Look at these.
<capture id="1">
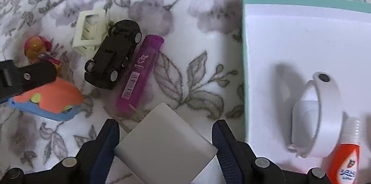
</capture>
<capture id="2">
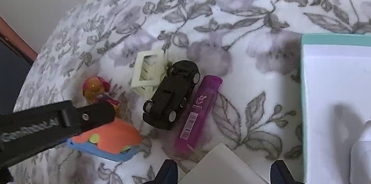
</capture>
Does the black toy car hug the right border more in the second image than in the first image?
Yes

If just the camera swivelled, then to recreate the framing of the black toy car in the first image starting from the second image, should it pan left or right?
Right

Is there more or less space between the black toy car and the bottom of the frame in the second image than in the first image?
Less

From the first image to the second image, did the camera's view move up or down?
Up

